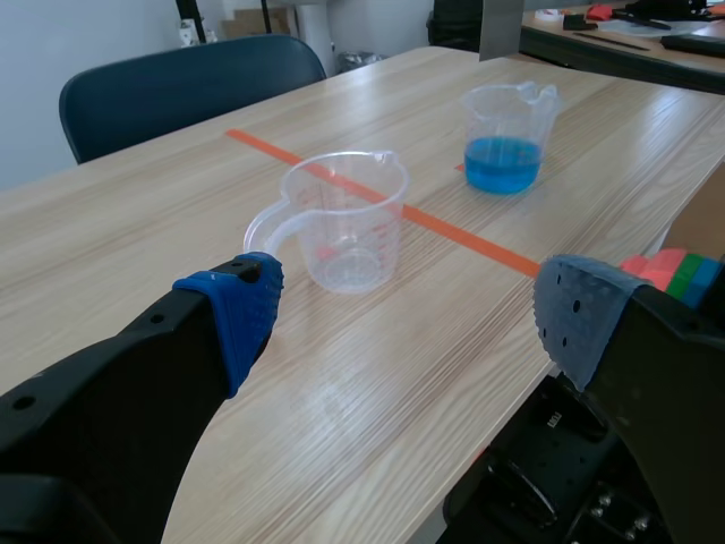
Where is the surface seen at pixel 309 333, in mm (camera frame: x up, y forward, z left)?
(-39, 327, 41)

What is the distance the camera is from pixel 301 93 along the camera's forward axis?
2.455 feet

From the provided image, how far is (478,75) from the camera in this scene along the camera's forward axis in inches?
30.96

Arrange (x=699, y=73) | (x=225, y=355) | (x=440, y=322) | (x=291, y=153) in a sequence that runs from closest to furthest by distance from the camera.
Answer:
(x=225, y=355) < (x=440, y=322) < (x=291, y=153) < (x=699, y=73)

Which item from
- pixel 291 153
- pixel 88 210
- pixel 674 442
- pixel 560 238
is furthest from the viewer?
pixel 291 153

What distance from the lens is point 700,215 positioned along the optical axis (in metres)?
0.79

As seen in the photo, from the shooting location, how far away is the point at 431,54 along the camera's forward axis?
0.90 metres

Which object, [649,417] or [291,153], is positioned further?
[291,153]

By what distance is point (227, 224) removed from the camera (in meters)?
0.45

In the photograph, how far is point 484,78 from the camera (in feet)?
2.52

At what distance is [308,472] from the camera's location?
24.7cm

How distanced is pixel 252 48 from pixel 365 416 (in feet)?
2.39

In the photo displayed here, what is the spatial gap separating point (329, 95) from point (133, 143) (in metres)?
0.32

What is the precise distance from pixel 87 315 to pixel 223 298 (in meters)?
0.32

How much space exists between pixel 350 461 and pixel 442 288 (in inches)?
6.31

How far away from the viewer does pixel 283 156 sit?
561mm

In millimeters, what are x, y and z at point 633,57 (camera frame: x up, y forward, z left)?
(378, 746, -453)

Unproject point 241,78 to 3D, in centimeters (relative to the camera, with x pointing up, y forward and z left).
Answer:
(34.8, 76.6, 21.5)

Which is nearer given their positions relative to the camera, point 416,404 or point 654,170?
point 416,404

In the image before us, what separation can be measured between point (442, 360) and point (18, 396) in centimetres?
26.0

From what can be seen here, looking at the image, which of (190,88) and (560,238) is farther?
(190,88)

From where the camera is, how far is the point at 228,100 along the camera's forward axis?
0.76 m

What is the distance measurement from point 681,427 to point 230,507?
22.3cm
